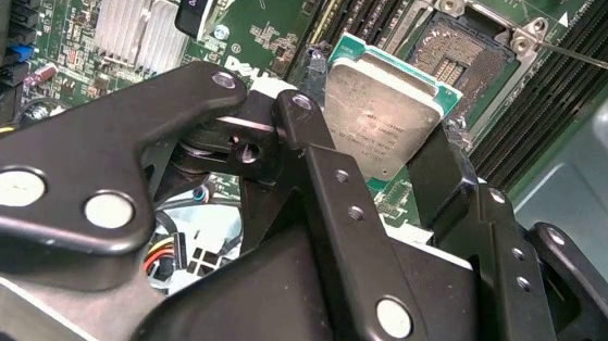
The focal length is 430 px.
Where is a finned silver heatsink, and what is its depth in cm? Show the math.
Position in the image: (138, 35)
Opposite edges: (100, 13), (186, 42)
Size in the image = √((186 - 100)² + (42 - 13)²) = 91 px
Real size ≈ 4.4 cm
Depth = focal length · real size / size in the image = 430 · 4.4 / 91 = 20.8 cm
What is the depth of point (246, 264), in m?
0.067
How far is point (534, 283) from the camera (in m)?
0.089
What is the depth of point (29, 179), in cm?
5.8
